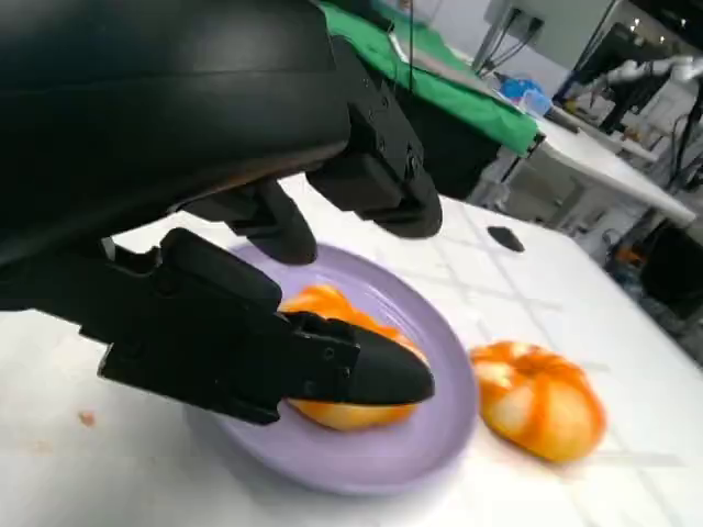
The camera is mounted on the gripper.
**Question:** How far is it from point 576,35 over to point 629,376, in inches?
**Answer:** 42.3

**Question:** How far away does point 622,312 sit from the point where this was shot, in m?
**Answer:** 0.618

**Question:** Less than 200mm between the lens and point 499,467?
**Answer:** No.

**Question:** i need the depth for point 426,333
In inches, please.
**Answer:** 13.8

